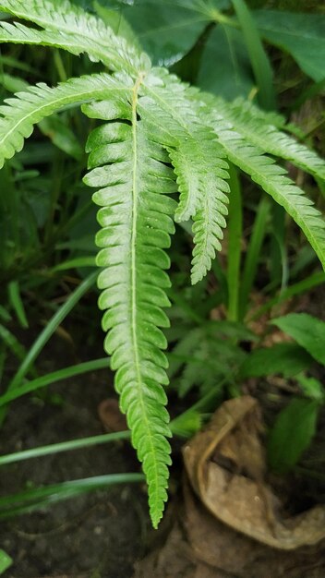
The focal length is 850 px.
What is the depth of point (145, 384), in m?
0.294
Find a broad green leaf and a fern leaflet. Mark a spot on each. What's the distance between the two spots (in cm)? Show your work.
Broad green leaf: pixel (292, 433), depth ≈ 40.7 cm
Fern leaflet: pixel (136, 275), depth ≈ 29.8 cm
Offset in the image plane ≈ 10.2 cm
Depth offset = 40.7 − 29.8 = 10.9 cm
Distance = √(offset in the image plane² + depth offset²) = √(10.2² + 10.9²) = 14.9 cm
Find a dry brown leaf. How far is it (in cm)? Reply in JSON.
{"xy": [112, 415], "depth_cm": 45.7}
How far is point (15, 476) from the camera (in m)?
0.430
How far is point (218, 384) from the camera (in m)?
0.432
